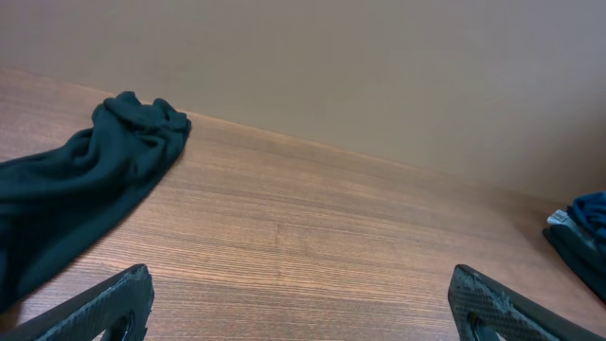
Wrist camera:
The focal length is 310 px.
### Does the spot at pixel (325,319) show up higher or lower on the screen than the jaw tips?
lower

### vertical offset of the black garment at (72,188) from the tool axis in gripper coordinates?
0.062 m down

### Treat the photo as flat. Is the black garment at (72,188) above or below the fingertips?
above

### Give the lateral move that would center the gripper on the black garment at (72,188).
0.208 m to the left

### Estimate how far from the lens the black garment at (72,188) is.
0.275 m

